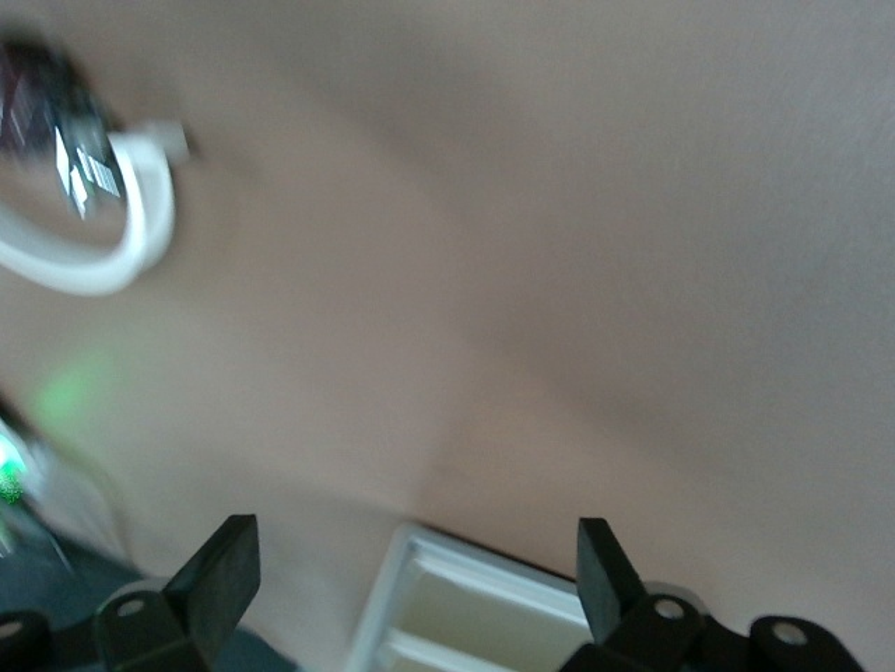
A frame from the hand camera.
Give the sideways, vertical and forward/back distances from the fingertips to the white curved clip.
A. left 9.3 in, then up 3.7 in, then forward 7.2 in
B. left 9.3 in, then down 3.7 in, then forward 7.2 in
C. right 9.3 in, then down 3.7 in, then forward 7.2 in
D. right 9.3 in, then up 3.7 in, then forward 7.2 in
A. left 9.3 in, then up 3.7 in, then forward 7.2 in
